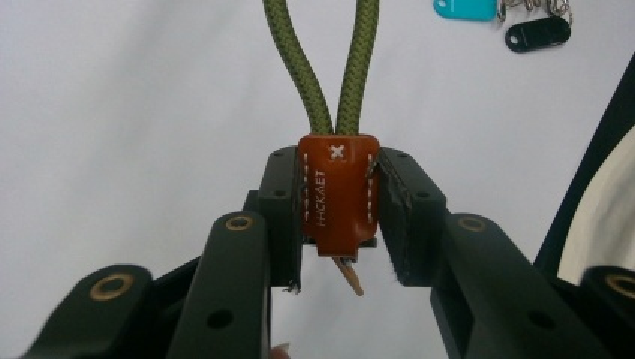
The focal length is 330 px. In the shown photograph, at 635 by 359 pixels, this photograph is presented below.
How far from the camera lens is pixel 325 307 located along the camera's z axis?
19.9cm

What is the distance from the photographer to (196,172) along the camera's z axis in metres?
0.207

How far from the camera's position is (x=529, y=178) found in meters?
0.219

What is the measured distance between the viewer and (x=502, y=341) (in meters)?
0.050

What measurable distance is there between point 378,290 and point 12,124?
25.3 centimetres

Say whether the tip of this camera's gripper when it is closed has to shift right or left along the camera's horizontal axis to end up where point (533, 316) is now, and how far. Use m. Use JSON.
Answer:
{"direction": "right", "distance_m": 0.031}

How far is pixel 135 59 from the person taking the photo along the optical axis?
0.215 m

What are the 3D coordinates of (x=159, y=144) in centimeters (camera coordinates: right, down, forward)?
(-10.1, -2.3, 20.8)

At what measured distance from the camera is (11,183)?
0.199 meters

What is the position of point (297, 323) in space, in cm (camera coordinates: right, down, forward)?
(-1.2, 8.7, 19.6)

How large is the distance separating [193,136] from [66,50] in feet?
0.341

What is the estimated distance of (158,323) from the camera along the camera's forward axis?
0.208ft

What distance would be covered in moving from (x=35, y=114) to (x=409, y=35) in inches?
9.99

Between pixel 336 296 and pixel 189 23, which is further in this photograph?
pixel 189 23

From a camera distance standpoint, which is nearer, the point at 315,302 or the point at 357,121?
the point at 357,121

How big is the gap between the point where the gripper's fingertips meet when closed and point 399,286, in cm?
12.8

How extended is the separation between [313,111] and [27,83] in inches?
8.73

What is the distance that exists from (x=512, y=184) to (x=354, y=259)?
0.171 m

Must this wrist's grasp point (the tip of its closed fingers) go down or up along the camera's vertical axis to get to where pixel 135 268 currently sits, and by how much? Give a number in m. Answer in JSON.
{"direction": "down", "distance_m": 0.022}

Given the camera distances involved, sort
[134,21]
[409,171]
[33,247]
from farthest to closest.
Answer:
[134,21] > [33,247] > [409,171]

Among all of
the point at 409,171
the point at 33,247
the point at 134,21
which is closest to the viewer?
the point at 409,171

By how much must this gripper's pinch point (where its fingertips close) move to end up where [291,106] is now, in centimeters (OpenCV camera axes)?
(-2.2, -4.4, 10.9)

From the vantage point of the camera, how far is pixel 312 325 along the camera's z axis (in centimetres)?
19.7

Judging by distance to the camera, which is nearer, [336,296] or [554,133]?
[336,296]

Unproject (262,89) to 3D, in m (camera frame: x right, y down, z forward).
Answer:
(-0.037, -0.061, 0.217)

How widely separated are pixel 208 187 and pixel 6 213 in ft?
0.397

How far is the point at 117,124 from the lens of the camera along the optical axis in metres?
0.208
